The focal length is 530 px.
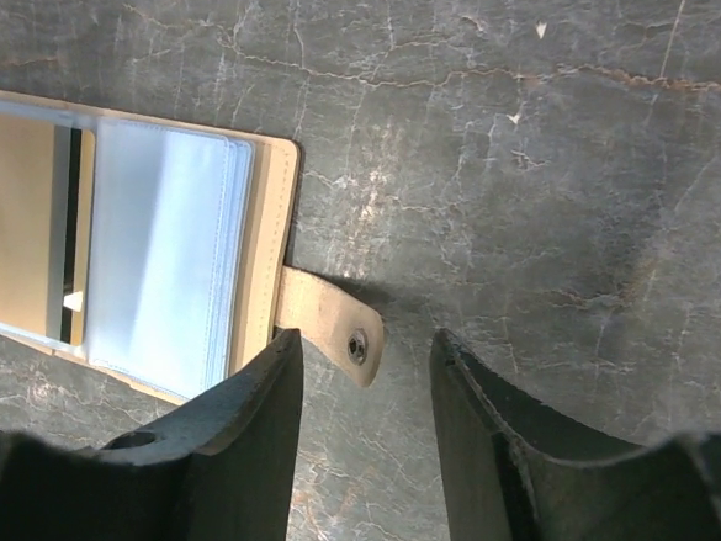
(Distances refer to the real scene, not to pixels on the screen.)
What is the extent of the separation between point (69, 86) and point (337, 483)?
182mm

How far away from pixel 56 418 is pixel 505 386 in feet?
0.72

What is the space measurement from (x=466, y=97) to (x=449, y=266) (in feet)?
0.16

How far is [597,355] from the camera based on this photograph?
0.15 m

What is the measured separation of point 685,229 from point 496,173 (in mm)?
52

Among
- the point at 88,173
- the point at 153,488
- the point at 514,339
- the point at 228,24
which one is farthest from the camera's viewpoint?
the point at 88,173

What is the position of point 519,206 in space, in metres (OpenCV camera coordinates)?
(0.046, -0.018, 0.152)

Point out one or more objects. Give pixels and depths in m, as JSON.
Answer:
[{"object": "open card holder", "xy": [277, 216], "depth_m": 0.177}]

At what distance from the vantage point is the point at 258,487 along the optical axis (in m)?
0.08

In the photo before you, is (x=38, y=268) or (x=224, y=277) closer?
(x=224, y=277)

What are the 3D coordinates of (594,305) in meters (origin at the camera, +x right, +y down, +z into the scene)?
(0.066, 0.010, 0.148)

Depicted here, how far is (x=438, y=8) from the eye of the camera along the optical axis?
6.05 inches

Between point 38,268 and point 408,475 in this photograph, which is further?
point 38,268

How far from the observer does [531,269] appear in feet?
0.50

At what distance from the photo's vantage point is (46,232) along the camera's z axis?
0.694ft

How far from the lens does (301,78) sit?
0.566ft

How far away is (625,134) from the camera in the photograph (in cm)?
14.0

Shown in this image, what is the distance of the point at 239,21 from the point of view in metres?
0.18
